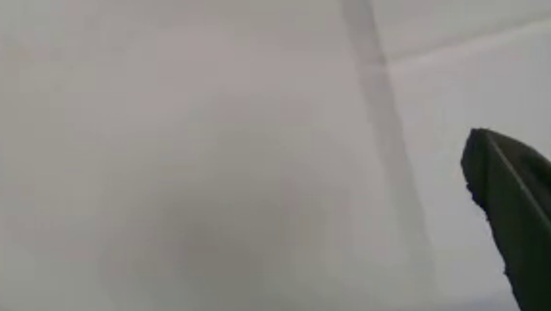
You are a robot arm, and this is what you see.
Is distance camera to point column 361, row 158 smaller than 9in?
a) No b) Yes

a

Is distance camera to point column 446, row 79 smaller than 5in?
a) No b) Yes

a

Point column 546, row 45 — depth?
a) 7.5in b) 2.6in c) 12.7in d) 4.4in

c

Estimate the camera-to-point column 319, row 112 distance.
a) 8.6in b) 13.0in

b

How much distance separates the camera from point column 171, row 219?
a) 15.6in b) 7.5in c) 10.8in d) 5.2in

a

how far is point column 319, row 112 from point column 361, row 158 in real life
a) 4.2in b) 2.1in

b

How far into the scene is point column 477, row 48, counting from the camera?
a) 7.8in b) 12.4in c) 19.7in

b

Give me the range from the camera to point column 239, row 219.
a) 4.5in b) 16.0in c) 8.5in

b

